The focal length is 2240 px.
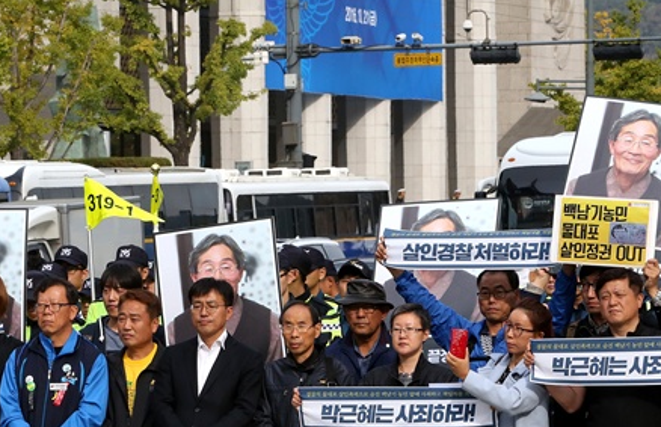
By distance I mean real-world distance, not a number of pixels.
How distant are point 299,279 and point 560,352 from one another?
580 cm

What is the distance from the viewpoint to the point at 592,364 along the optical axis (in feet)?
33.0

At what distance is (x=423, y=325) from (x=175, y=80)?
39.6 meters

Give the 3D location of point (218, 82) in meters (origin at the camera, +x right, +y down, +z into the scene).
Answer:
(-2.53, -2.95, 50.32)

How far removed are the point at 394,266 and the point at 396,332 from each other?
102 inches

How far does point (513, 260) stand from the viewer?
12.6 metres

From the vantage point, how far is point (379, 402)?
10387 millimetres

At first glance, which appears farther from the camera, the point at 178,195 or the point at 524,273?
the point at 178,195

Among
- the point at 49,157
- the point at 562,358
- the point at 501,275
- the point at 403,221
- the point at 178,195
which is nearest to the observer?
the point at 562,358

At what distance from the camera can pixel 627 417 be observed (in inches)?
402

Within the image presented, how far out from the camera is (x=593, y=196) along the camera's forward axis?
12.4 meters

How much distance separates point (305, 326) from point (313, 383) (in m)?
0.29

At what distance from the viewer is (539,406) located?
1034cm

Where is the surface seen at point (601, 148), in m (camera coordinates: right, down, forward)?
(1.52, -0.36, 12.65)

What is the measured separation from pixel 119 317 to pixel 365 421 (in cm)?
149

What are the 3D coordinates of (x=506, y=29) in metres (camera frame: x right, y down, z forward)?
(6.15, -6.45, 78.82)

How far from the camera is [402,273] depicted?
561 inches

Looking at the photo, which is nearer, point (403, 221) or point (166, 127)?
point (403, 221)

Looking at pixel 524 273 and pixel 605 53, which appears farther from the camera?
pixel 605 53

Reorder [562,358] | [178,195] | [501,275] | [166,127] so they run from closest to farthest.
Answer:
1. [562,358]
2. [501,275]
3. [178,195]
4. [166,127]

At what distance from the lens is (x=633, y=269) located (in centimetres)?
1147

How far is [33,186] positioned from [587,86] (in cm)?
2171

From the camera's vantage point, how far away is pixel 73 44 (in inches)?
1754
